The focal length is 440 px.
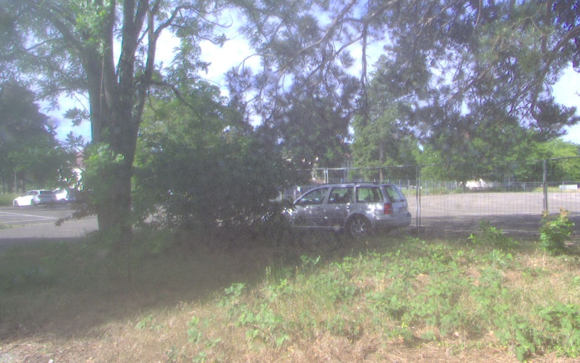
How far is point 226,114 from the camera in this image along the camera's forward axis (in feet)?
38.8

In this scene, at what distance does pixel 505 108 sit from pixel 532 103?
0.63 metres

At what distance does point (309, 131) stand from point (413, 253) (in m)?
3.26

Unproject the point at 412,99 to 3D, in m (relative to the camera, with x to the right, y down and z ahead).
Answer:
(3.24, -2.07, 11.42)

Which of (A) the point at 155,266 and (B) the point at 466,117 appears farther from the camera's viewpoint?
(B) the point at 466,117

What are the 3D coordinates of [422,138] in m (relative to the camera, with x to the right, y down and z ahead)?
(3.71, -1.15, 12.10)

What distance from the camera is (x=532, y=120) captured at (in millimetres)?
11339

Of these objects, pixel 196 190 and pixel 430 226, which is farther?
pixel 430 226

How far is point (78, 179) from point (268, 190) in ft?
13.5

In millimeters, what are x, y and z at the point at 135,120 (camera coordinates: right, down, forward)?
(-3266, -1236, 9634)

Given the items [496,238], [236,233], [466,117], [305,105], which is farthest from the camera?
[466,117]

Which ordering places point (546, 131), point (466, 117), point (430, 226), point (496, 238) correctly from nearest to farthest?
point (496, 238)
point (546, 131)
point (466, 117)
point (430, 226)

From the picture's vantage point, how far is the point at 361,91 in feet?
30.1

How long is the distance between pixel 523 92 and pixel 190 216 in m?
8.13

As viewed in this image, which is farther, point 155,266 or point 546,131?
point 546,131

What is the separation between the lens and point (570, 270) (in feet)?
19.3

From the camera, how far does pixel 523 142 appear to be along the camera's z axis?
11.9m

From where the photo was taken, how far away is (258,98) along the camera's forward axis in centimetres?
820

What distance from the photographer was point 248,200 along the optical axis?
9838 millimetres

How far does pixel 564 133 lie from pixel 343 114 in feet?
22.3

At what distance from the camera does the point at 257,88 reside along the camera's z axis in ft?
27.6

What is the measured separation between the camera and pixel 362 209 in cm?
1116

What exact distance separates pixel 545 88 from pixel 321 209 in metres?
6.49
